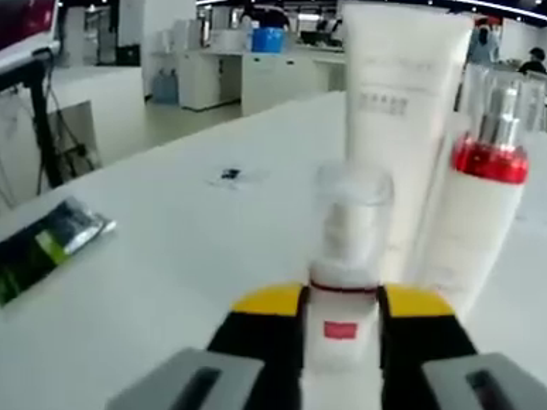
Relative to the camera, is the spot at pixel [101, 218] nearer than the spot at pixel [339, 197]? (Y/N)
N.
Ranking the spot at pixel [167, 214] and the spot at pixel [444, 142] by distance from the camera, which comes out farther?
The spot at pixel [167, 214].
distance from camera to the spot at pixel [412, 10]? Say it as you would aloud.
Ten centimetres.
